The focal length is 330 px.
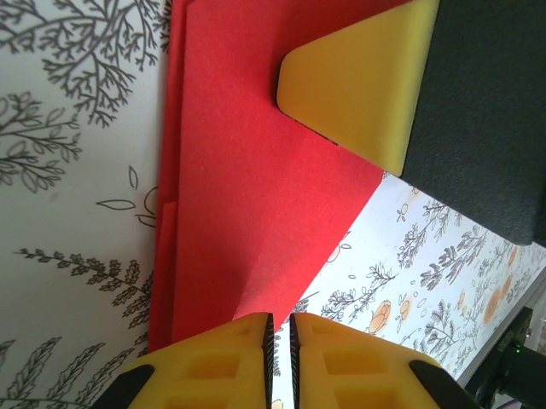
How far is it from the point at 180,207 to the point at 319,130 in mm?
39

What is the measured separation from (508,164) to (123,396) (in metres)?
0.083

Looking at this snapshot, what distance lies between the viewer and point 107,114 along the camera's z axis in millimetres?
67

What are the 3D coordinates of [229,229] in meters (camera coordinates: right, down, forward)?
(-0.013, 0.007, 0.093)

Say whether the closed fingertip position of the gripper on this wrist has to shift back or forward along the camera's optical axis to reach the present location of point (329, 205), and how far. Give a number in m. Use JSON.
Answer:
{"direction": "forward", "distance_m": 0.025}

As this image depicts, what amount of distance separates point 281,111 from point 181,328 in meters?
0.065

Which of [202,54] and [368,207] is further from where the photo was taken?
[368,207]

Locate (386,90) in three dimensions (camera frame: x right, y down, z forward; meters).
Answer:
(0.023, -0.023, 0.068)

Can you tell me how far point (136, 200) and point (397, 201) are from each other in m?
0.118

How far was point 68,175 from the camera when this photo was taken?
6.5 cm

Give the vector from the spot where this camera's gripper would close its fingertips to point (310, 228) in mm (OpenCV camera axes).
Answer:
(10, -26, 22)

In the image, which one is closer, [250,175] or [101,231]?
[101,231]

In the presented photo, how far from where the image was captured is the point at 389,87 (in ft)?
0.221

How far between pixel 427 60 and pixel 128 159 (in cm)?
6.5

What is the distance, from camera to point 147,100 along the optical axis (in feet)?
0.234

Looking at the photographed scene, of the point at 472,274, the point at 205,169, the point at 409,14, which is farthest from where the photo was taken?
the point at 472,274

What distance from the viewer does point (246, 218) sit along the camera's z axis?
96 mm

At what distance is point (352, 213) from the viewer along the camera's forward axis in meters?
0.129

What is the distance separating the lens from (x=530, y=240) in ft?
0.229

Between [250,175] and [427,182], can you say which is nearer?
[427,182]

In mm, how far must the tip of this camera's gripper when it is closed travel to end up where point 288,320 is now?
30

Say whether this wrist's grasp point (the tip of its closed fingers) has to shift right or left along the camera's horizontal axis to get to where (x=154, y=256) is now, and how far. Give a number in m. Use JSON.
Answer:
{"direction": "left", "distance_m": 0.032}

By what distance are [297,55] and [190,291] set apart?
68 millimetres

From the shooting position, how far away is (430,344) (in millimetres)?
235

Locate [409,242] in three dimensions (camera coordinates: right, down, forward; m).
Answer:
(0.069, 0.019, 0.172)

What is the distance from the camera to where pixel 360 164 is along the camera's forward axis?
124 mm

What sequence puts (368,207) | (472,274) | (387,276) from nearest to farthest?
1. (368,207)
2. (387,276)
3. (472,274)
